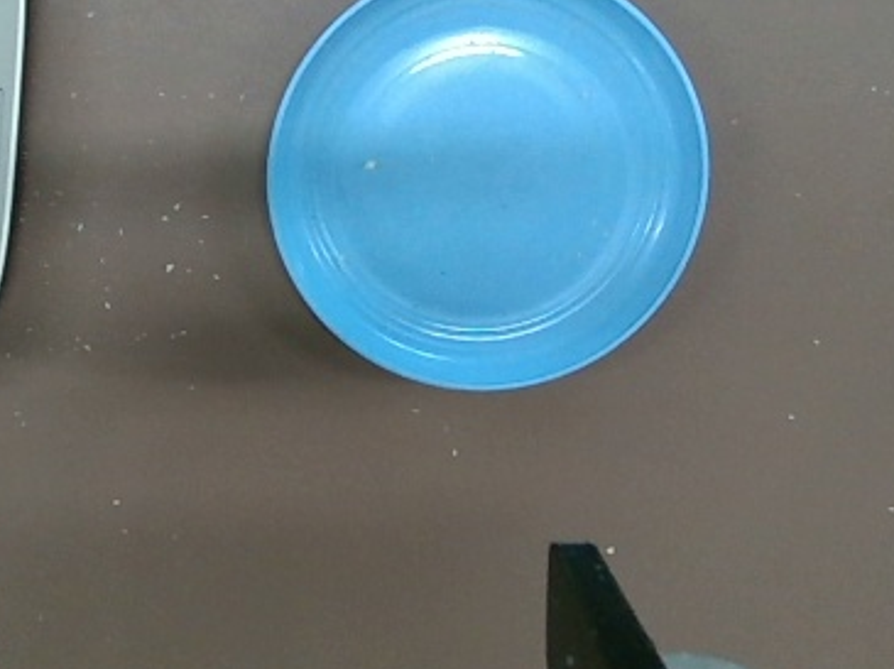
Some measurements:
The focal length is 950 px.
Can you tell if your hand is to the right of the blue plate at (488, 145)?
no
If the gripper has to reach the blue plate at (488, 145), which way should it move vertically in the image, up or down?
up
